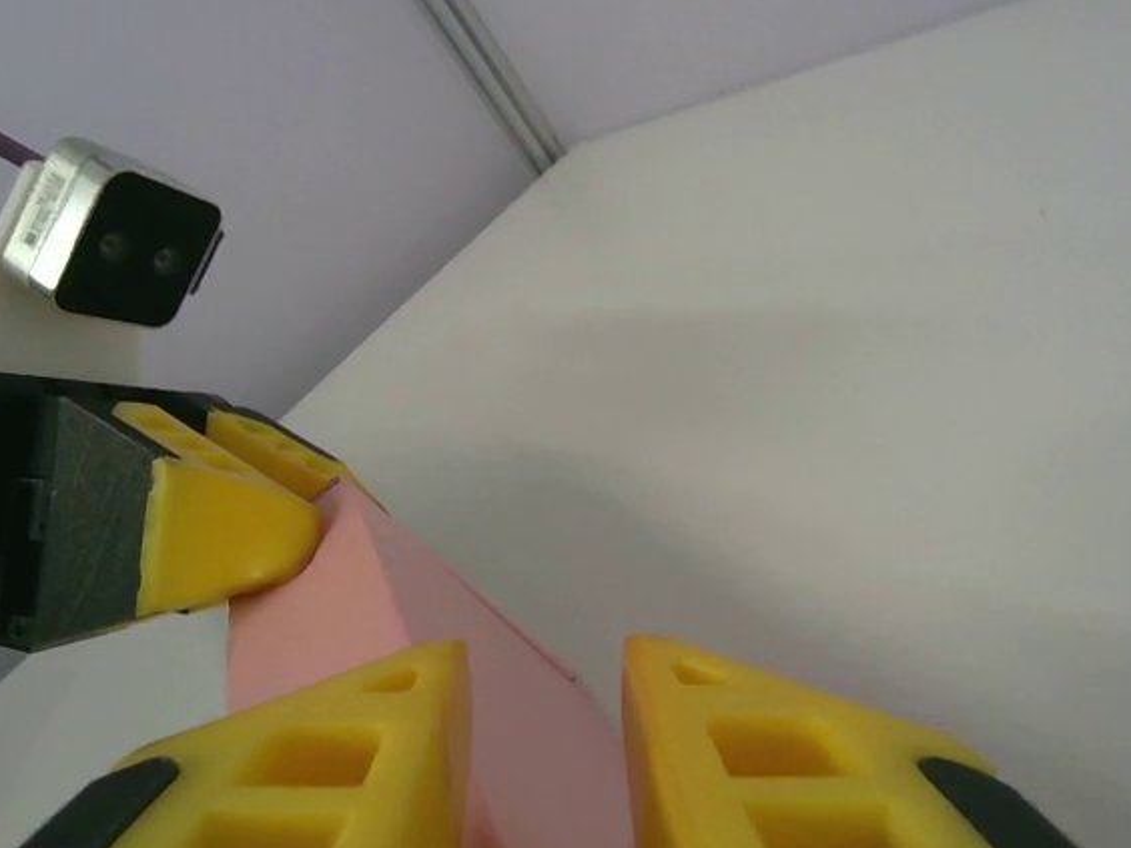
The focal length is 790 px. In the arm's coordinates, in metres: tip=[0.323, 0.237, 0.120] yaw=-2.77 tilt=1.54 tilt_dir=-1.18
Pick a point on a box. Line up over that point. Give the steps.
Box: pixel (329, 604)
Spot straight below the gripper: below the image
Error right in the image ≈ -0.057 m
Error up in the image ≈ 0.050 m
Image right, in the arm's axes = (cos(yaw), sin(yaw)) = (cos(-2.77), sin(-2.77)) = (-0.932, -0.363)
Image up, in the arm's axes = (-sin(yaw), cos(yaw)) = (0.363, -0.932)
Move = error right × image right + error up × image up = -0.057 × (-0.932, -0.363) + 0.050 × (0.363, -0.932) = (0.071, -0.026) m
Target = tip + move = (0.323, 0.237) + (0.071, -0.026) = (0.394, 0.211) m
Distance to move = √(0.071² + (-0.026)²) = 0.076 m
Lined up to begin with (within 0.02 m)? 0.076 ≥ 0.02, so no
